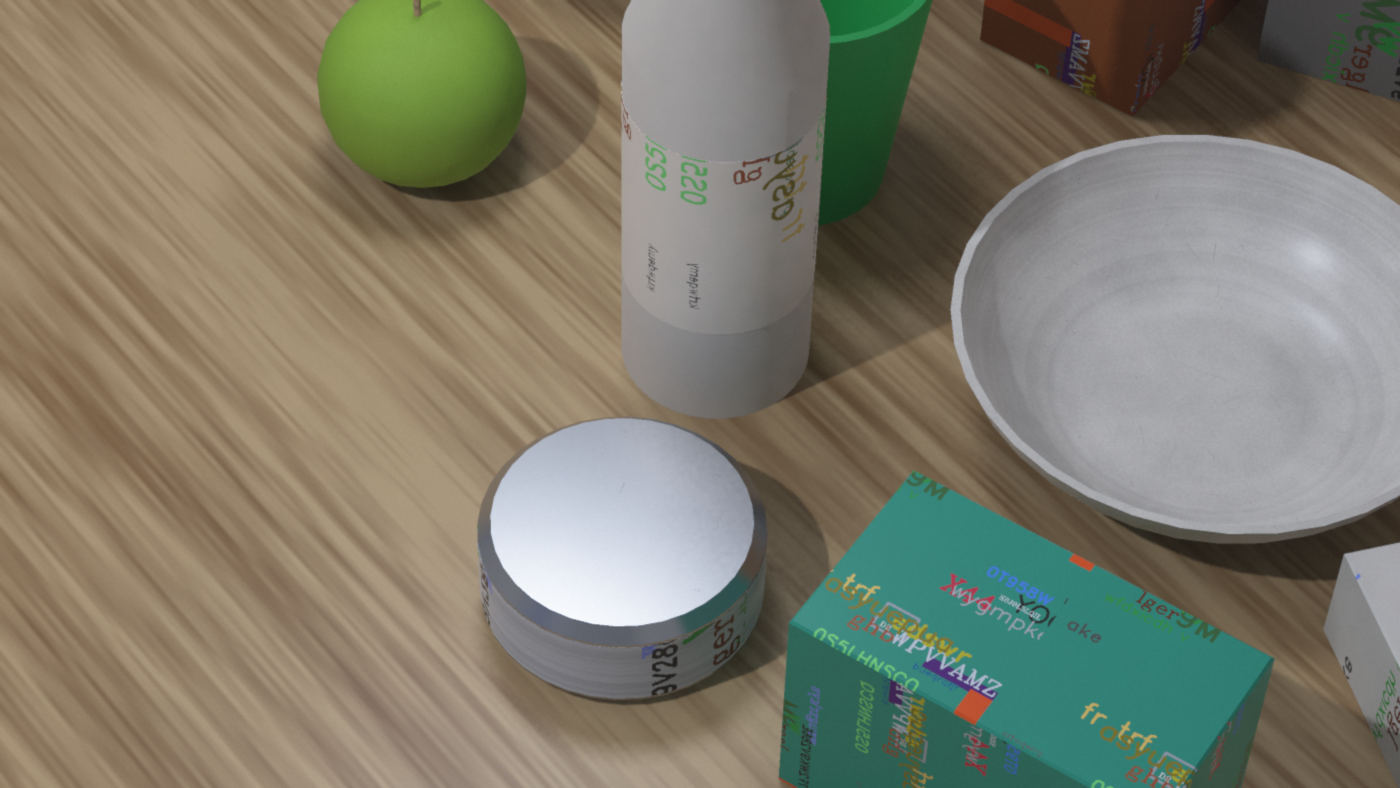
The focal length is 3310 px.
- How far off is the bowl at 1192,336 from whoever took this picture?
- 1059mm
- Give me the range from the camera to the can at 622,557.
- 959mm
- From the camera's point of view, which is nearer: the point at 958,419 or the point at 890,659?
- the point at 890,659
- What distance separates the point at 951,400 from the camera?
- 1046mm
- How far away does the point at 997,243 sit from the point where this was shot?
- 1047mm
- What distance separates the point at 679,385 from the camera?
- 1030mm
- distance the can at 622,557 and the bowl at 1192,336
- 216mm
- How far is the point at 997,243 located from the point at 951,400?
- 52mm
